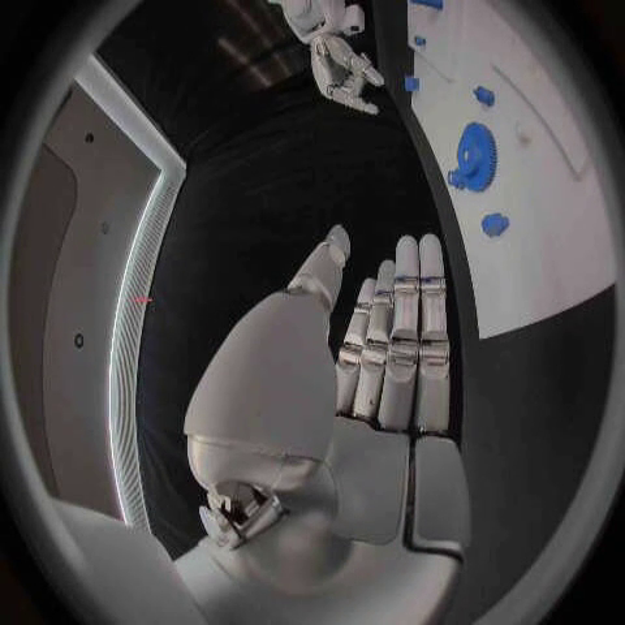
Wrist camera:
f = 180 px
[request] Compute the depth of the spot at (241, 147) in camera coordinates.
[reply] 111.1 centimeters
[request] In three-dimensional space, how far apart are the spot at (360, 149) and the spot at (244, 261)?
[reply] 79.5 centimeters
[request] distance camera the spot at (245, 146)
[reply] 109.8 centimeters
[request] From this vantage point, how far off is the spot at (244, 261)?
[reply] 82.3 centimeters
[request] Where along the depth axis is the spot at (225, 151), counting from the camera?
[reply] 116.8 centimeters
